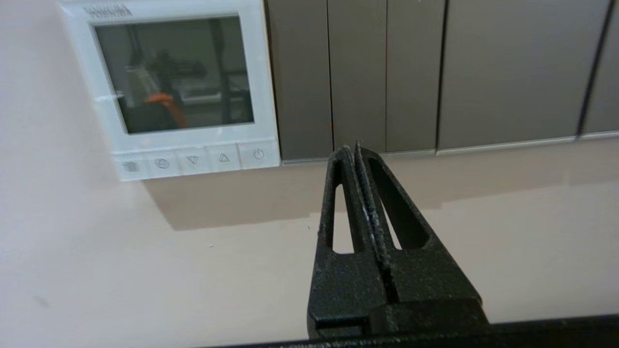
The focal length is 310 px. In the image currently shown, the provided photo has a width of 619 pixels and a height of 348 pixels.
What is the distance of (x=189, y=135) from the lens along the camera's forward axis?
151 millimetres

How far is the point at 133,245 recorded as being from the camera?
18.9 cm

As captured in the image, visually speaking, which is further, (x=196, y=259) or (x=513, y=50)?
(x=196, y=259)

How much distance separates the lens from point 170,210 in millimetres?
182

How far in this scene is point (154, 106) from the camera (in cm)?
14.4

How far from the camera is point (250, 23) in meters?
0.13

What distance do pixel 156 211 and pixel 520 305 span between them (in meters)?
0.28

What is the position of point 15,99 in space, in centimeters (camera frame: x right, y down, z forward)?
(-14.3, -3.7, 14.9)

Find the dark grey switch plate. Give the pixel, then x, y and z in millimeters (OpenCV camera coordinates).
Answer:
(357, 72), at (22, -49, 149)

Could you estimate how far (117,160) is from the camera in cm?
15.2

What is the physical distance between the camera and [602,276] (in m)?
0.25

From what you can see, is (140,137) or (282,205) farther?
(282,205)

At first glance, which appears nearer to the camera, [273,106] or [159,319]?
[273,106]

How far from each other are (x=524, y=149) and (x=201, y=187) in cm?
19.6

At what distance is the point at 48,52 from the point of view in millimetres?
142

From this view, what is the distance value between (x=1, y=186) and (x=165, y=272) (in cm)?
9.8

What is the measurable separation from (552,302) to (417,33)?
25.1 cm

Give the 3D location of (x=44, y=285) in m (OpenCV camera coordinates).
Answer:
(-0.168, 0.069, 0.194)
